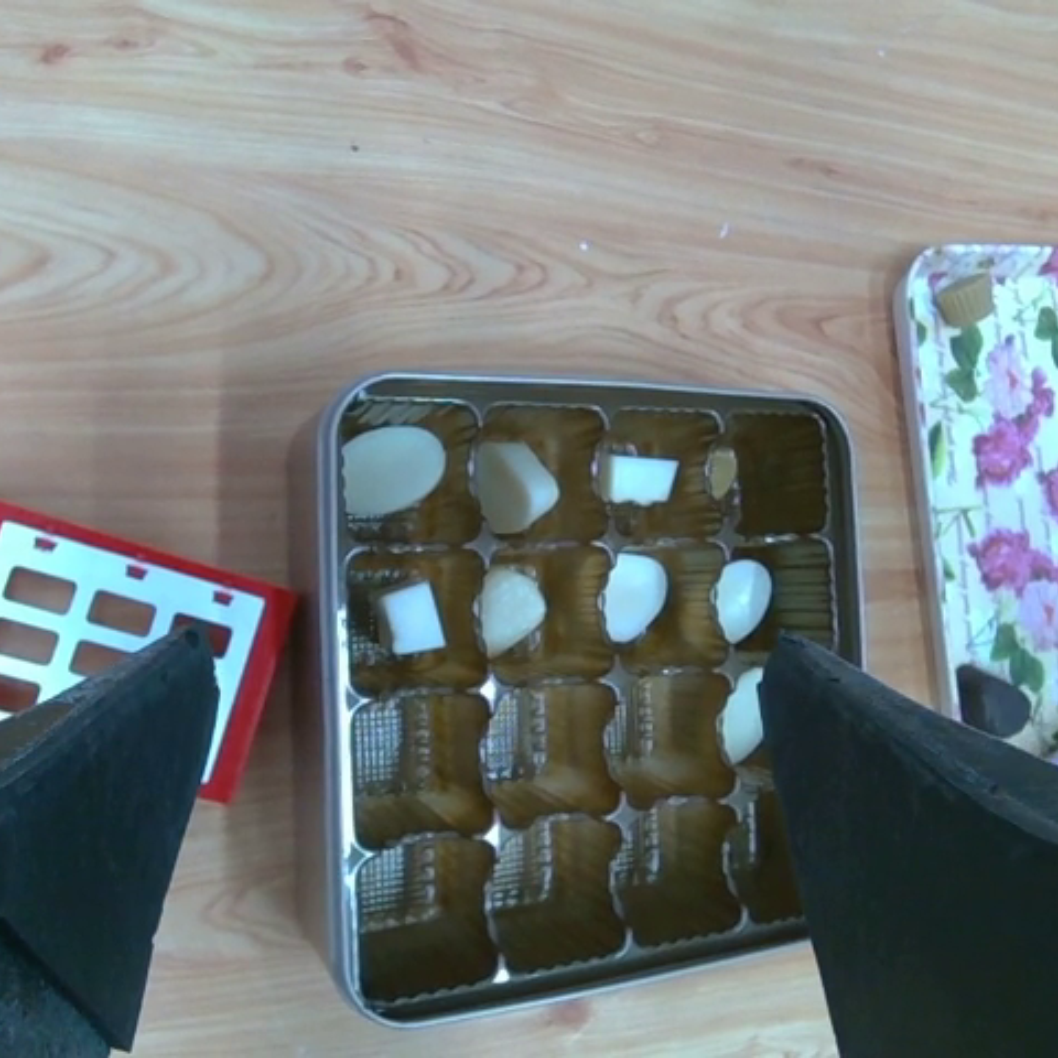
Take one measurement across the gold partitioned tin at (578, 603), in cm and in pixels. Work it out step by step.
Real size ≈ 18.5 cm
Edge pixels: (576, 380), (583, 990)
Apparent size = √((583 - 576)² + (990 - 380)²) = 610 px
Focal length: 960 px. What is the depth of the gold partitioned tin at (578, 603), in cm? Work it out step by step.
Distance = focal length · real size / apparent size = 960 · 18.5 / 610 = 29.1 cm
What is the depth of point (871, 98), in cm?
41.5
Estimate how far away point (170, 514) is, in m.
0.299
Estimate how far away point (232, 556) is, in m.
0.306
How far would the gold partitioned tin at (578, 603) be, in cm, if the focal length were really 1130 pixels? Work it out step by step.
Distance = focal length · real size / apparent size = 1130 · 18.5 / 610 = 34.3 cm
